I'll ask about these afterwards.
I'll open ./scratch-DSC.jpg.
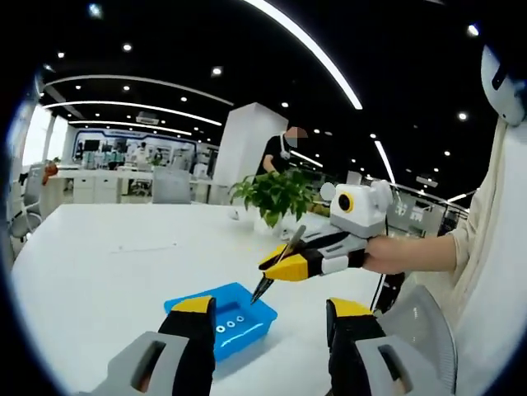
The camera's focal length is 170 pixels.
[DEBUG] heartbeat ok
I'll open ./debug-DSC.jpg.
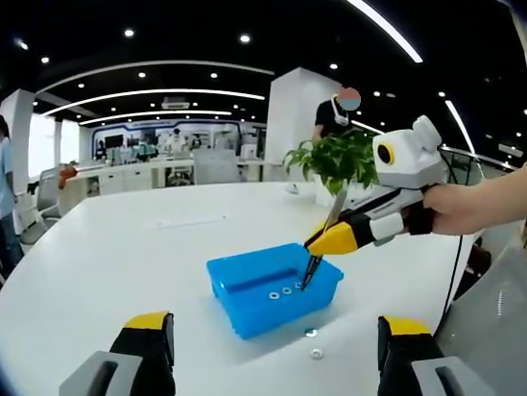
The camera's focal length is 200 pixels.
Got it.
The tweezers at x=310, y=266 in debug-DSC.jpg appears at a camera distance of 0.7 feet.
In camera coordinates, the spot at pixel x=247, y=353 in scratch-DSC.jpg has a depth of 0.7 feet.
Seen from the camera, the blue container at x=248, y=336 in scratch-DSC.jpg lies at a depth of 0.8 feet.
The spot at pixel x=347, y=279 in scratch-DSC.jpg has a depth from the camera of 1.8 feet.
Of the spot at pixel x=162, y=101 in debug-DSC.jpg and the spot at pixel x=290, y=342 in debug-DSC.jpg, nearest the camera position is the spot at pixel x=290, y=342 in debug-DSC.jpg.
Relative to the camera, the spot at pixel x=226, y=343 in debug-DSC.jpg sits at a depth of 0.6 feet.
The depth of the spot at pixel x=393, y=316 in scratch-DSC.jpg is 0.9 feet.
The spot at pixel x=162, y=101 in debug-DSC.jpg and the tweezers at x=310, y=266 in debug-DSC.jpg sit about 19.1 feet from each other.
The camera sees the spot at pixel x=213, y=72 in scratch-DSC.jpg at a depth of 7.0 feet.
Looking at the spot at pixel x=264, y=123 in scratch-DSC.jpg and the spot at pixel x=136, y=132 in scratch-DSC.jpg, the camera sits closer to the spot at pixel x=264, y=123 in scratch-DSC.jpg.
